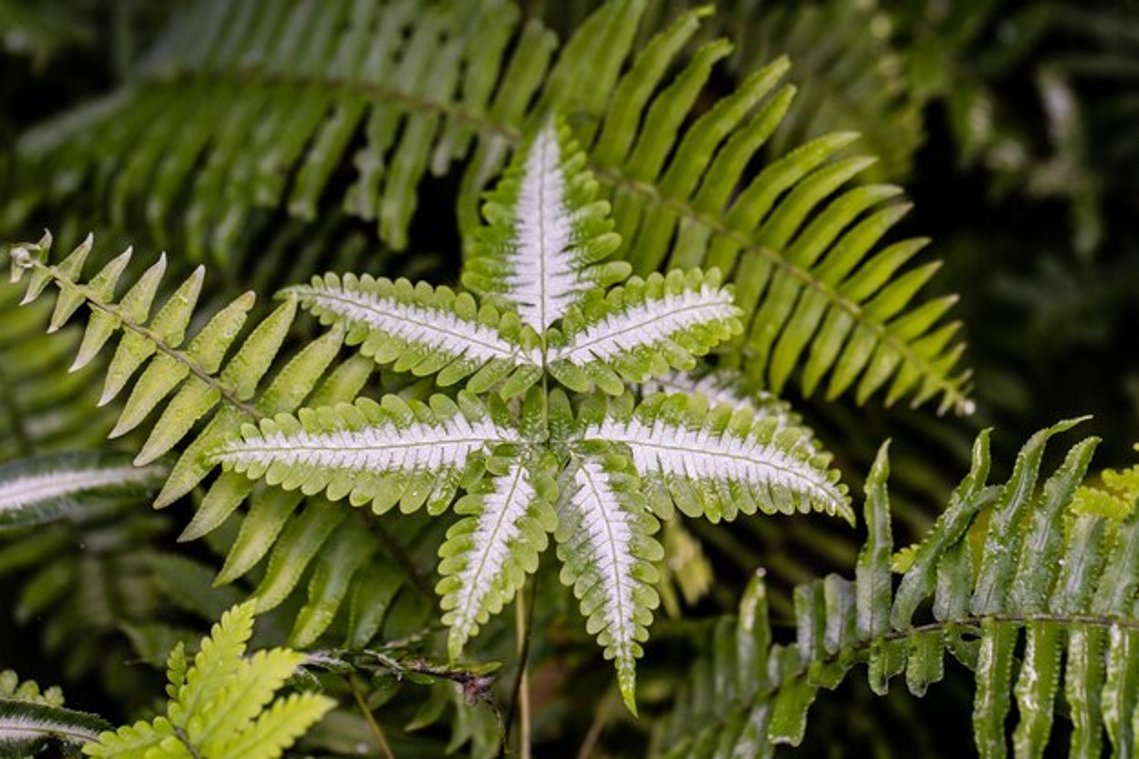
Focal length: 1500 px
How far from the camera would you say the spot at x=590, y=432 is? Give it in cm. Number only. 48.5
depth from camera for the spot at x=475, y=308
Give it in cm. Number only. 49.3
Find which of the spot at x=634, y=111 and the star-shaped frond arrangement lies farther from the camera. spot at x=634, y=111
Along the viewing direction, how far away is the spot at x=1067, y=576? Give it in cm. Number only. 47.3
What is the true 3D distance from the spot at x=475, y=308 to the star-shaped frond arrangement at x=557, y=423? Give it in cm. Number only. 4.7
